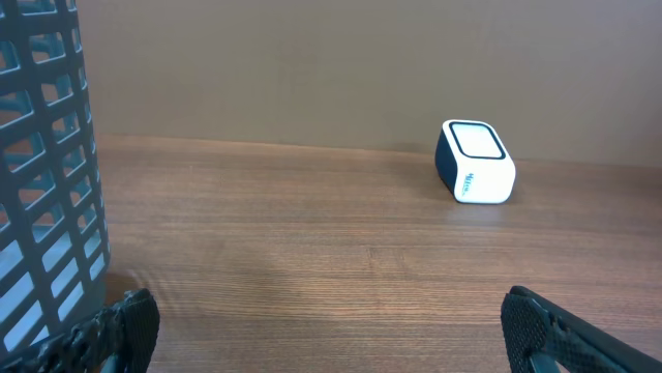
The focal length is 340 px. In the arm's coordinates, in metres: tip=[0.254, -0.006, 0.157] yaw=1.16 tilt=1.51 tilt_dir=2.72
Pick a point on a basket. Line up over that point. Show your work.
Basket: pixel (54, 229)
Spot straight below the gripper: below the image
Offset right in the image ≈ -0.163 m
Offset up in the image ≈ 0.097 m
Image right, in the arm's axes = (cos(yaw), sin(yaw)) = (cos(1.16), sin(1.16)) = (0.399, 0.917)
Image up, in the arm's axes = (-sin(yaw), cos(yaw)) = (-0.917, 0.399)
Move = offset right × image right + offset up × image up = -0.163 × (0.399, 0.917) + 0.097 × (-0.917, 0.399) = (-0.154, -0.111) m
New position = tip + move = (0.254, -0.006) + (-0.154, -0.111) = (0.100, -0.117) m
Distance to move = √((-0.154)² + (-0.111)²) = 0.190 m
Already lined up (within 0.02 m)? 0.190 ≥ 0.02, so no
